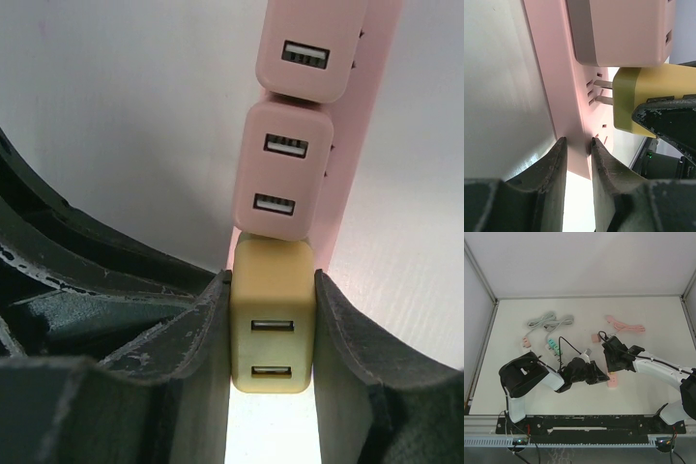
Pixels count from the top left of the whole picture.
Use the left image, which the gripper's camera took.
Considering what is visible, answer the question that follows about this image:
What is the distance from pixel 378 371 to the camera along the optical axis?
0.220 ft

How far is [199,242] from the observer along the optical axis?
0.21m

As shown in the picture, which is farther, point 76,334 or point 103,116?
point 103,116

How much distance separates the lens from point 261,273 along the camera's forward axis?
0.13 meters

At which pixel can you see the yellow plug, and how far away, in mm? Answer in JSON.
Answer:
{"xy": [273, 319], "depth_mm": 121}

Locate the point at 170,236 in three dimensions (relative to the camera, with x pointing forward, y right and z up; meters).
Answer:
(0.216, -0.030, -0.002)

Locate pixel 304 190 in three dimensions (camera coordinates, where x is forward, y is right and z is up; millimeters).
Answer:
(123, 22, 12)

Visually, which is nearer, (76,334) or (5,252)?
(5,252)

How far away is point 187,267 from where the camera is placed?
0.20 metres

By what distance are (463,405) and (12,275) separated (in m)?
0.12

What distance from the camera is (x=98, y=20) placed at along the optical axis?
0.19 m

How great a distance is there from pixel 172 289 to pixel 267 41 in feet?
0.33

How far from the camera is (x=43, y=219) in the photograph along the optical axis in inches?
6.24

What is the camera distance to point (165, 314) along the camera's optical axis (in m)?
0.16

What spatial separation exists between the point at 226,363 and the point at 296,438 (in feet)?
0.60

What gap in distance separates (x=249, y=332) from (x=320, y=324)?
0.92 inches

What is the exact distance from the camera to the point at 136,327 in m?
0.16
